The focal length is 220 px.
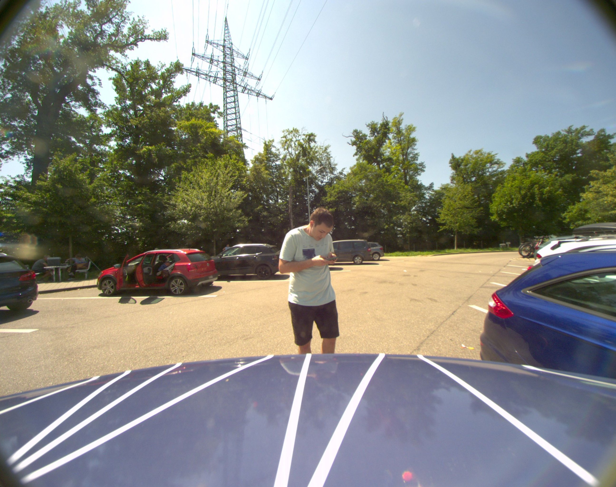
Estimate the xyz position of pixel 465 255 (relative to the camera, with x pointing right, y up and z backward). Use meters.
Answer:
(15.28, -0.93, -21.15)

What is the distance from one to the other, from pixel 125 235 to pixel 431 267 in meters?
25.5

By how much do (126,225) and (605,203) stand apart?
35786 mm

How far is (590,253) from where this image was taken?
3.27 meters

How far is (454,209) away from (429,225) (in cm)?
824

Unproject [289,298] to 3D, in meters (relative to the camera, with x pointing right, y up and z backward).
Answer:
(-0.19, -0.49, -2.04)

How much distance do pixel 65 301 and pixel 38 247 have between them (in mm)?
14913

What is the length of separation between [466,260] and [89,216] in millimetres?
24934

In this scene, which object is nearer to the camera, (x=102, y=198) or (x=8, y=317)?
(x=8, y=317)

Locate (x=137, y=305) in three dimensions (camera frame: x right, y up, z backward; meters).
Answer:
(-5.08, -1.77, -6.41)

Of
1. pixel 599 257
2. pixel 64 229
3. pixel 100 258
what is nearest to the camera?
pixel 599 257

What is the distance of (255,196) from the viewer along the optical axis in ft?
84.4

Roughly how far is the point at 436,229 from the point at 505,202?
31.5 ft

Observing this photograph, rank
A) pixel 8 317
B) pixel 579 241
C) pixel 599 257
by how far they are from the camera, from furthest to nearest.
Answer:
1. pixel 579 241
2. pixel 8 317
3. pixel 599 257

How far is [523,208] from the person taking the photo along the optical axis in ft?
78.5

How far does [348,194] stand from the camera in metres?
30.8

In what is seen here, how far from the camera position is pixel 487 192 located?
37.3 m

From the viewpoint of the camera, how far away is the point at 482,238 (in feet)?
119

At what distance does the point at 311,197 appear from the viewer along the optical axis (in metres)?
30.2

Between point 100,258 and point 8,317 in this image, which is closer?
point 8,317

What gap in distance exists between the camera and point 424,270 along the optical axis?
458 inches

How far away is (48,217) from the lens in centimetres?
1138

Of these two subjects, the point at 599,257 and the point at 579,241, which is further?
the point at 579,241
